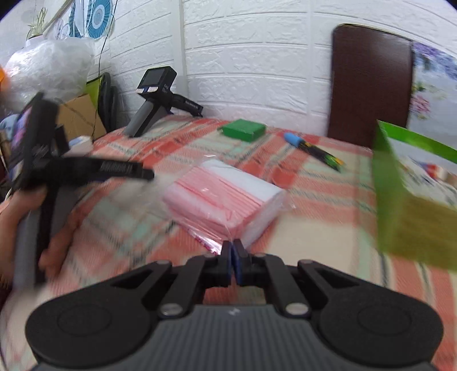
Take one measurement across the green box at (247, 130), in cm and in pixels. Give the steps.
True span ≈ 7.6 cm
Endpoints: (223, 125), (263, 134)
Span in pixels = sqrt((263 - 223)^2 + (134 - 125)^2) = 41 px
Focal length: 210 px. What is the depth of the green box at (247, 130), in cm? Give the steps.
Distance = focal length * true span / span in pixels = 210 * 7.6 / 41 = 38.9 cm
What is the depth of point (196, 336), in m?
0.04
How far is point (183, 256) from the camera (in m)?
0.17
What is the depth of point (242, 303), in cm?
13.1
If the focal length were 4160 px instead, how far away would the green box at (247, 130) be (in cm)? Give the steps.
Distance = focal length * true span / span in pixels = 4160 * 7.6 / 41 = 771.1 cm
